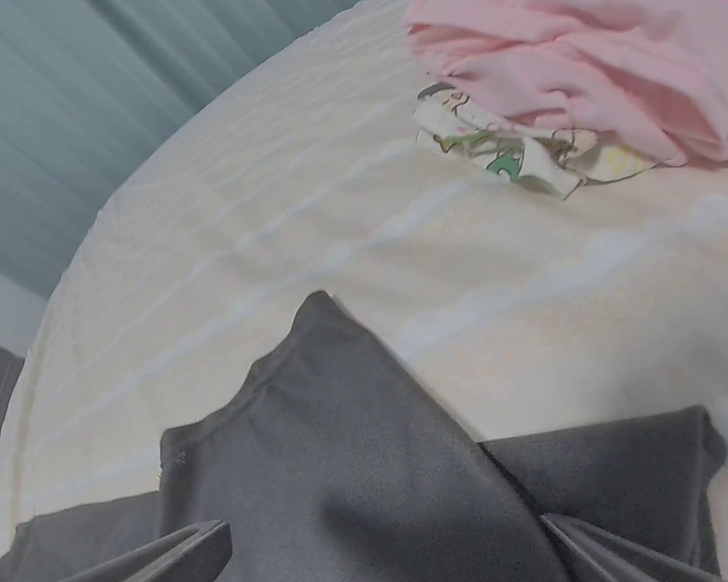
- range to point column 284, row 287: 0.206 m
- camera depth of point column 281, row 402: 0.147 m
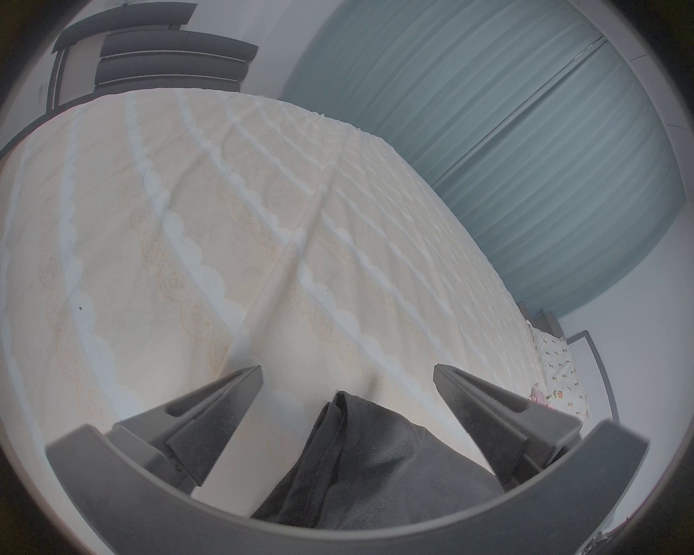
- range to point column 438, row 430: 0.141 m
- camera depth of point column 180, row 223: 0.106 m
